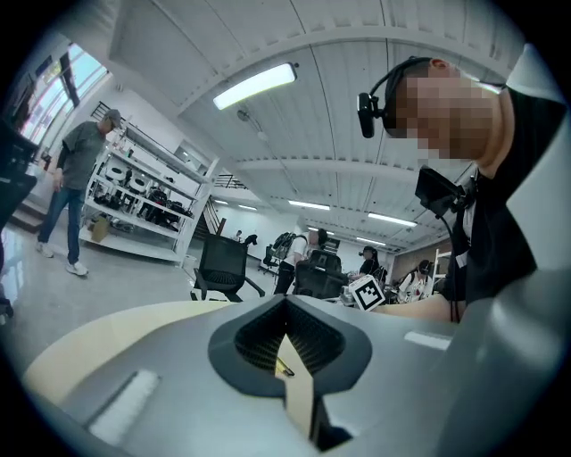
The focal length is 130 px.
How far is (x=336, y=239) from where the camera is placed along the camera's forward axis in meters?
5.284

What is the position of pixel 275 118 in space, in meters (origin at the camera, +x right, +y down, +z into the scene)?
(-0.154, -1.733, 1.778)

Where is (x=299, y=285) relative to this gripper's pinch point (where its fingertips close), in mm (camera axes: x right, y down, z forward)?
(139, 536, 1206)

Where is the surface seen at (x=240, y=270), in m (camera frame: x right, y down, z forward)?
(-0.460, 0.436, 1.321)

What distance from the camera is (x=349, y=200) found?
3.435 meters

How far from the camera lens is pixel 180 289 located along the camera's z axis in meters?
1.593

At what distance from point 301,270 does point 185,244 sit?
2.628m

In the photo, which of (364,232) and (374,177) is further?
(364,232)

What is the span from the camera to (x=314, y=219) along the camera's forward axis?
5550 millimetres

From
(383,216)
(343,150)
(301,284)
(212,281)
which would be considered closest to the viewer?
(212,281)

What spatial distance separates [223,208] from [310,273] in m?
5.974

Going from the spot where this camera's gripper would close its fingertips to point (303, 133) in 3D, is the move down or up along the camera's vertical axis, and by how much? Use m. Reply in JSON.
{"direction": "up", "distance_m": 1.597}

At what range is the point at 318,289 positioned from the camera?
1196 millimetres

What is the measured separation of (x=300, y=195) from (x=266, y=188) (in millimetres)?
1212

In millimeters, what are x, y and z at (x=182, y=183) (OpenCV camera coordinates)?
(-5490, -2388, 6009)

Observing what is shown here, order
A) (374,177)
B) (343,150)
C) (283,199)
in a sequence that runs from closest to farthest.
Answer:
(343,150) → (374,177) → (283,199)

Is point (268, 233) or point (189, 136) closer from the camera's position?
point (189, 136)

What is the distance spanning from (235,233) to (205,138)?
152.72 inches

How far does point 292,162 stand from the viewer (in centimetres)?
262.8

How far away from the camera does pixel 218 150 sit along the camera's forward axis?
287.7 centimetres

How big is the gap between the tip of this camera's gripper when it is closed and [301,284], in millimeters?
1314

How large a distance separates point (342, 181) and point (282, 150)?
1.461 meters

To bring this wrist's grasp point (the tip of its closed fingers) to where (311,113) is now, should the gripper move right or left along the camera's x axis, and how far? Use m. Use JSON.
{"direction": "right", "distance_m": 0.366}

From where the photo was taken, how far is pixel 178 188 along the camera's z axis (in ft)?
6.592

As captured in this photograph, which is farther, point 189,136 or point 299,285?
point 189,136

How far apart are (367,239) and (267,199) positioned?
13.291ft

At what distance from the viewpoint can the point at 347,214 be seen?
412.7cm
